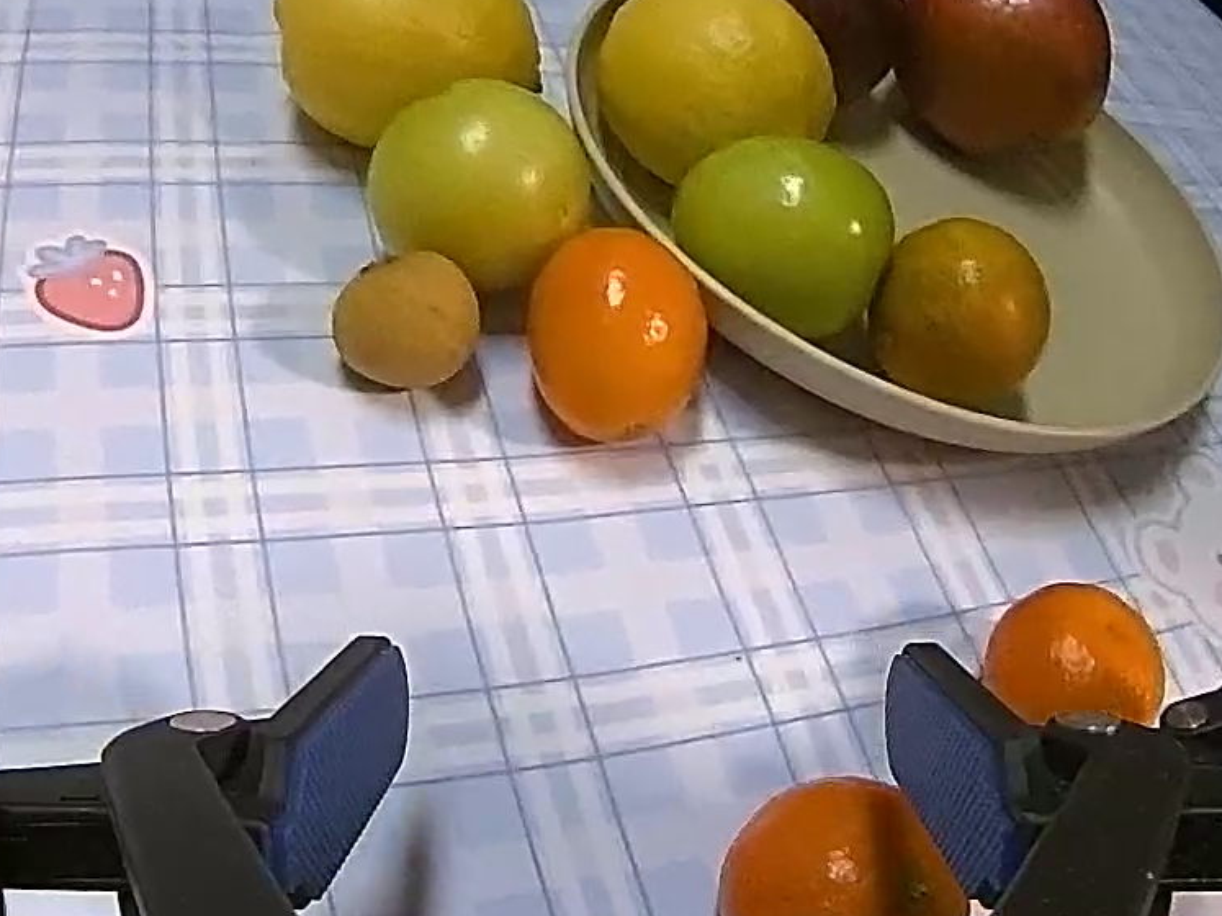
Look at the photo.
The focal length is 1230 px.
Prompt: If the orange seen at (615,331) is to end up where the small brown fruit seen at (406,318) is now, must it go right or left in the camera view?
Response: left

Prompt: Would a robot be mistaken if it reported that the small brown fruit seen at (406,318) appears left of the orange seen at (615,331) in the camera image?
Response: no

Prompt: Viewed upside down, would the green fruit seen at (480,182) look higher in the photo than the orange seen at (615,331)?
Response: no

